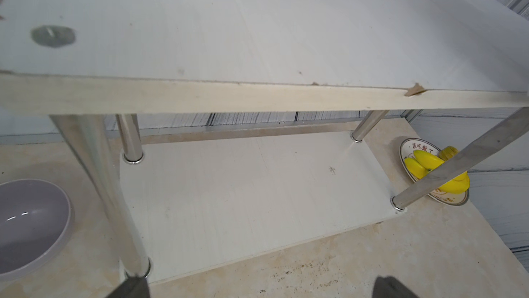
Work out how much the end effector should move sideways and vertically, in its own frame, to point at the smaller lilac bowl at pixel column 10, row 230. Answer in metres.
Left 0.314 m and down 0.142 m
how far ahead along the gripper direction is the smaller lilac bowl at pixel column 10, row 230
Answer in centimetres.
Around 17.1 cm
